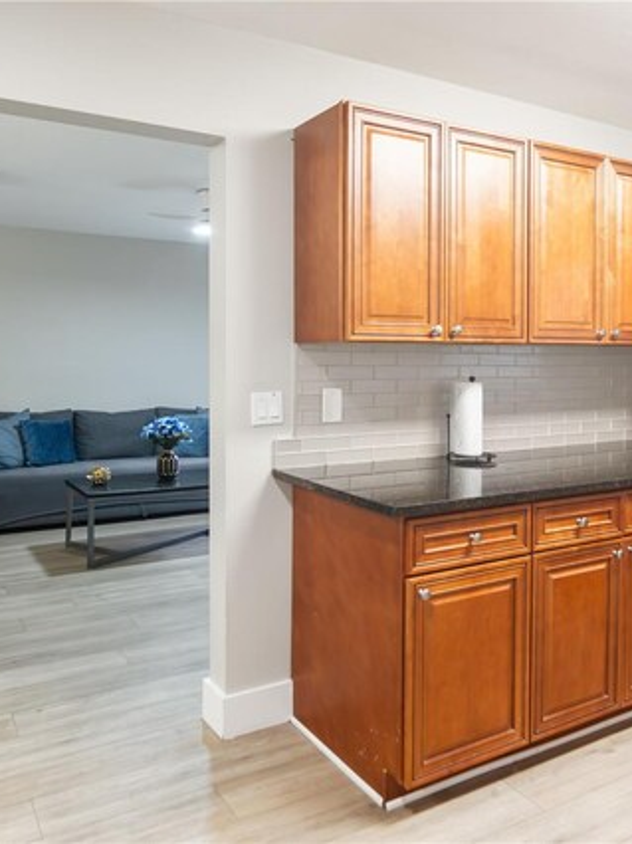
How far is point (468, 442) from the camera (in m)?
2.895
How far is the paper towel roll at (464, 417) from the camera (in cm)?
289.1
